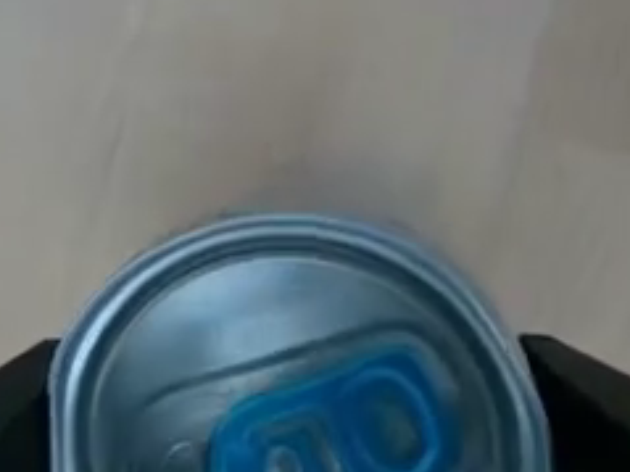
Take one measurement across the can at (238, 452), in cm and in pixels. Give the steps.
Real size: about 5.3 cm
Edge pixels: (54, 457), (547, 445)
Size in pixels = sqrt((547 - 54)^2 + (457 - 445)^2) = 493 px
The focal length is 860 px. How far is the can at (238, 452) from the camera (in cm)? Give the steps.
Depth = focal length * real size / size in pixels = 860 * 5.3 / 493 = 9.2 cm
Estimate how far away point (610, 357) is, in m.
0.216
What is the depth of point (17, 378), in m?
0.093
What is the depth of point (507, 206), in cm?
21.3
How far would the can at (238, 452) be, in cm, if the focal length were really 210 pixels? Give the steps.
Depth = focal length * real size / size in pixels = 210 * 5.3 / 493 = 2.3 cm
